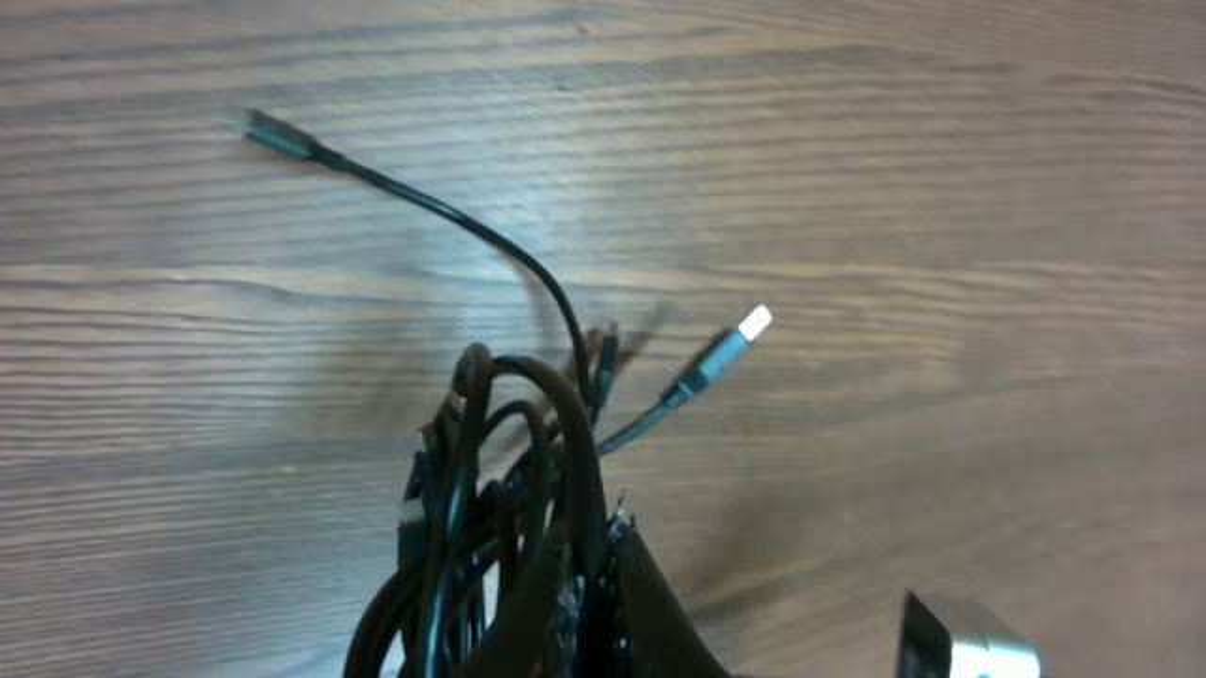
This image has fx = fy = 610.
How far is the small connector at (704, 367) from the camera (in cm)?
32.3
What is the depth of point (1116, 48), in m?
0.392
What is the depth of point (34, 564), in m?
0.230
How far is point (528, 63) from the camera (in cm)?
27.7
